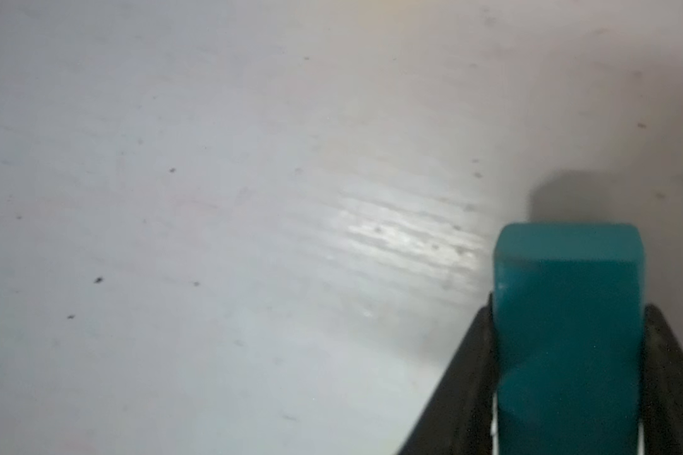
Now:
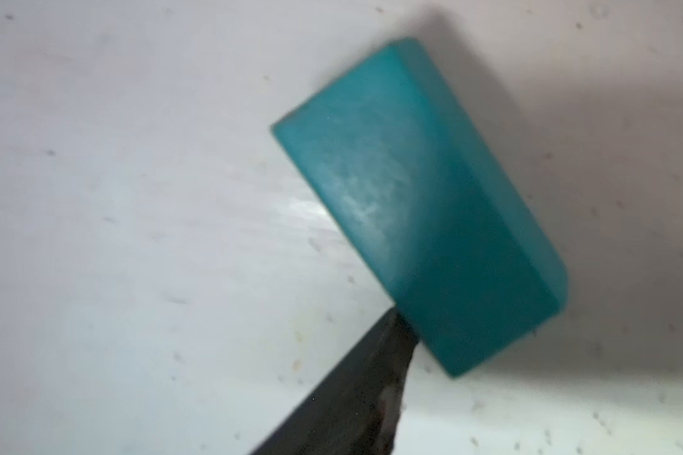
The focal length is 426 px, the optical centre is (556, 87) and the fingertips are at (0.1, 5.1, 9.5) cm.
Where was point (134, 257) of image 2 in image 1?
[258, 377]
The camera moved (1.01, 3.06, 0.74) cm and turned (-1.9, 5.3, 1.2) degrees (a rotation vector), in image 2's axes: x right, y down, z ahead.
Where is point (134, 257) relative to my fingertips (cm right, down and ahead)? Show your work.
In image 1: (258, 377)
Lens distortion: small
Without the rotation = (258, 377) rotated by (1.9, -5.3, -1.2) degrees = (210, 383)
Shift in y = 383 - 257 = 126 px
Pixels from centre = 383 - 87 = 296 px
Depth = (focal length × move down - pixels from centre × move ahead) / shift = (426 × 3.06 - 296 × 0.74) / 126 = (1303.56 - 219.04) / 126 = 1084.52 / 126 = 8.6 cm
Right of the camera ≈ -8.5 cm
Down from the camera ≈ 3.2 cm
Offset = (right, down, depth) - fingertips = (-8.5, 3.2, 8.6) - (0.1, 5.1, 9.5) = (-8.6, -1.9, -0.9) cm
If I closed now, would that point be between the fingertips? no
